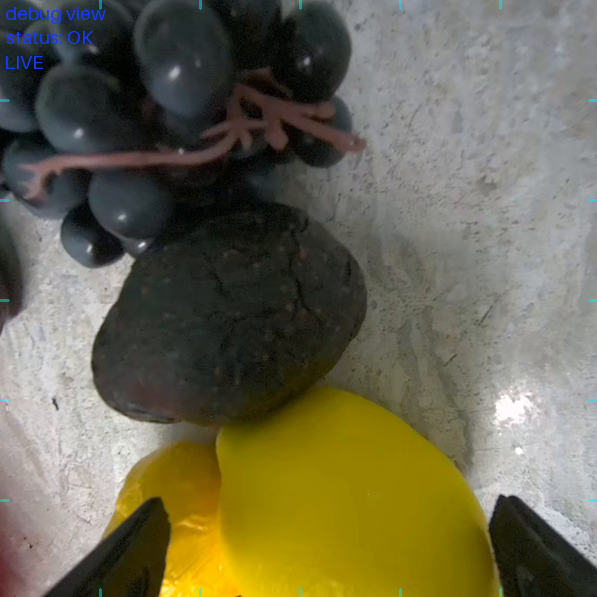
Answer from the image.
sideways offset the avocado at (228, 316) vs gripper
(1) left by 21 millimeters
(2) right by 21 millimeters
1
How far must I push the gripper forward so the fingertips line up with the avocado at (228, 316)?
11 millimeters
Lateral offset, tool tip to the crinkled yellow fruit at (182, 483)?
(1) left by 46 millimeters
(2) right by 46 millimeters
1
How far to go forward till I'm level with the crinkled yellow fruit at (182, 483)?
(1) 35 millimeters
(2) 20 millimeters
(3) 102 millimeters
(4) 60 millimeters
2
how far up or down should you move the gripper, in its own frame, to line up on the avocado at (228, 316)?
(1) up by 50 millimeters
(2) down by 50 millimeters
1
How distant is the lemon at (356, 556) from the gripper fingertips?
15 millimeters
